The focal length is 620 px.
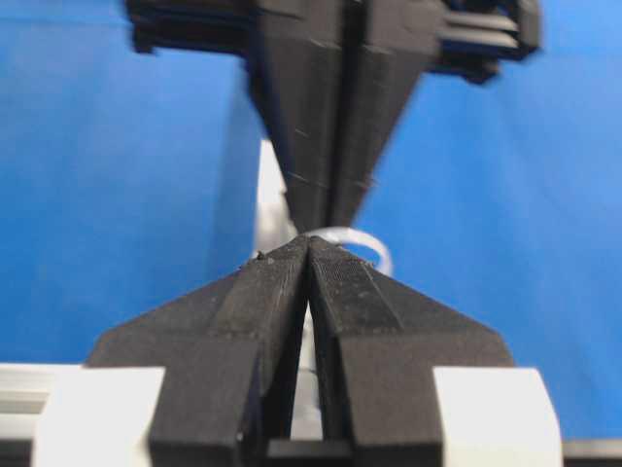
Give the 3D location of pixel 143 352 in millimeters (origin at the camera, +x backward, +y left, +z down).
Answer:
(-74, 19, 15)

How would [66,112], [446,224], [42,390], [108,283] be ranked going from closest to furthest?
[42,390] < [108,283] < [446,224] < [66,112]

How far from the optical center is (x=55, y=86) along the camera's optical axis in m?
0.361

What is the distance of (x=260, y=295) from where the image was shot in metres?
0.099

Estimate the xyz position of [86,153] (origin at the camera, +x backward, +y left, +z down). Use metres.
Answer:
(-0.330, 0.114, -0.041)

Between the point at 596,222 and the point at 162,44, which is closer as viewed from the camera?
the point at 162,44

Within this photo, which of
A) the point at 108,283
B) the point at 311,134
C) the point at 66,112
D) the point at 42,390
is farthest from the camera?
the point at 66,112

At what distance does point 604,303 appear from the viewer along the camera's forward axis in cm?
29.6

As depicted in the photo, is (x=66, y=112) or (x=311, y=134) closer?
(x=311, y=134)

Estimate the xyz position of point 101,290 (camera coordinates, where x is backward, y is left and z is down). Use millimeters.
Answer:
(-279, 90, 27)

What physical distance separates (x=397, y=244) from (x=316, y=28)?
15.5cm

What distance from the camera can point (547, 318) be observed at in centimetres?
28.8

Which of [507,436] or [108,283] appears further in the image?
[108,283]

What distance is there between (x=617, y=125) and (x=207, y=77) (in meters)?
0.252

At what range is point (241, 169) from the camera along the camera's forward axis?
33.1 centimetres

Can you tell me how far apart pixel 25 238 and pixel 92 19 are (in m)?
0.181

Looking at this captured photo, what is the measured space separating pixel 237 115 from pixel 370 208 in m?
0.098

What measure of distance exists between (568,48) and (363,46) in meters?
0.305

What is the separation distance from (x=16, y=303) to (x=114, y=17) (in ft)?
0.723

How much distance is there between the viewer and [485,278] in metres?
0.299

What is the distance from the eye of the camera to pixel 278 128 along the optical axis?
0.192 metres

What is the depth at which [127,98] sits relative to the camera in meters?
0.359

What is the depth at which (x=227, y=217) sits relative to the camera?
0.310 meters
